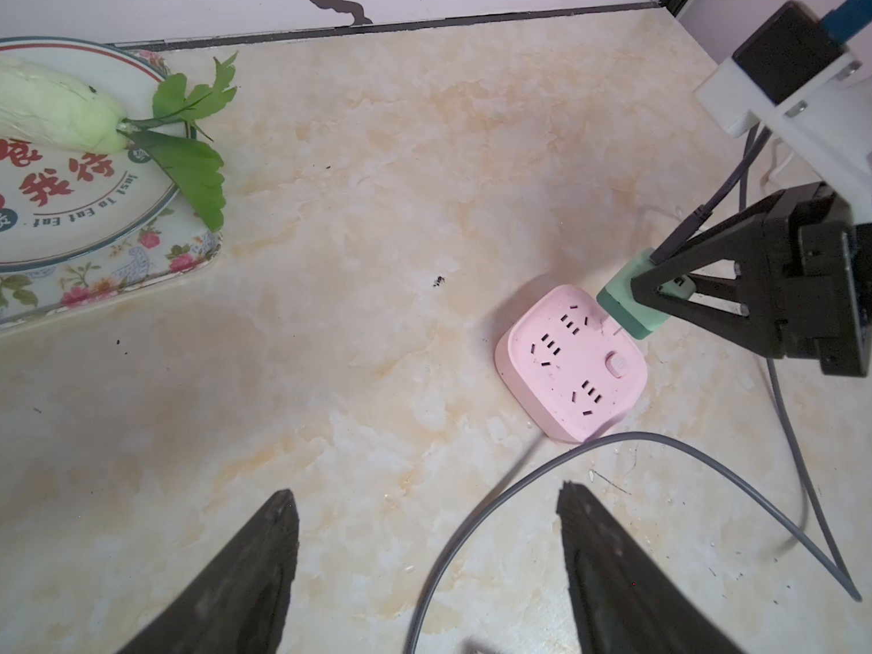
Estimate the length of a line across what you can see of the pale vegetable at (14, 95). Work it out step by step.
True span ≈ 5.0 cm
Opposite edges: (5, 135), (24, 59)
Span in pixels = √((24 - 5)² + (135 - 59)²) = 78 px
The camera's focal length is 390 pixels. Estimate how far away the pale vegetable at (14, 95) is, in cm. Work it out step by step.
Depth = focal length × true span / span in pixels = 390 × 5.0 / 78 = 25.0 cm
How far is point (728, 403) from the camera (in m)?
0.337
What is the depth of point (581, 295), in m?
0.313
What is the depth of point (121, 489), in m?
0.219
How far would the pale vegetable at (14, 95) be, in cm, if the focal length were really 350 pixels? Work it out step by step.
Depth = focal length × true span / span in pixels = 350 × 5.0 / 78 = 22.4 cm
